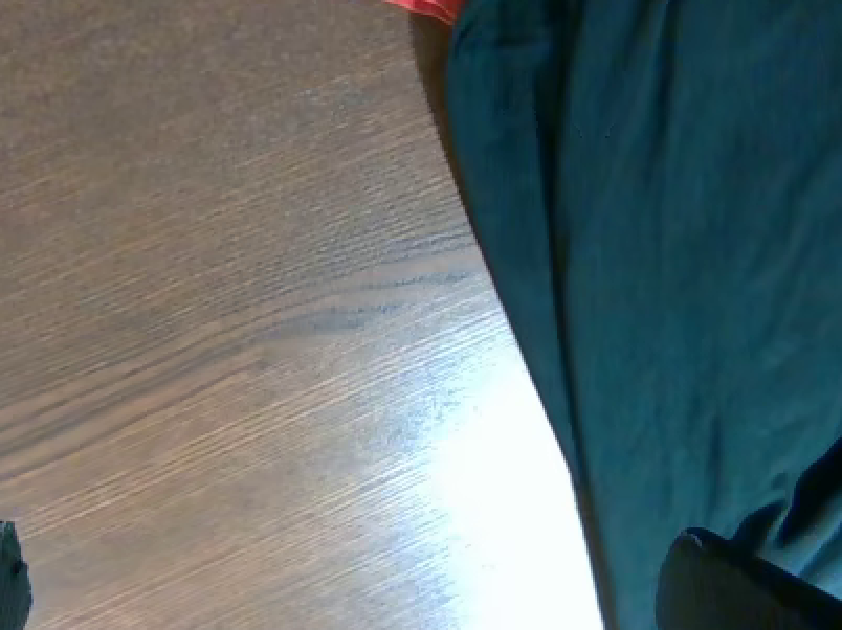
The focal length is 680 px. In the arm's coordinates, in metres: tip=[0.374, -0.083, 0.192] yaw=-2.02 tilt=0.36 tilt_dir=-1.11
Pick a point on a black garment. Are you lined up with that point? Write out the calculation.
Black garment: at (675, 91)
Spot straight below the gripper: (235, 327)
Gap right in the picture: about 0.190 m
Gap up in the picture: about 0.101 m
Picture right, in the arm's axes = (cos(yaw), sin(yaw)) = (cos(-2.02), sin(-2.02)) = (-0.434, -0.901)
Picture up, in the arm's axes = (-sin(yaw), cos(yaw)) = (0.901, -0.434)
Move = gap right * picture right + gap up * picture up = 0.190 * (-0.434, -0.901) + 0.101 * (0.901, -0.434) = (0.009, -0.215) m
Target = tip + move = (0.374, -0.083) + (0.009, -0.215) = (0.383, -0.298) m
Length of the move = sqrt(0.009^2 + (-0.215)^2) = 0.215 m
Lined up (within 0.02 m)? 0.215 >= 0.02, so no
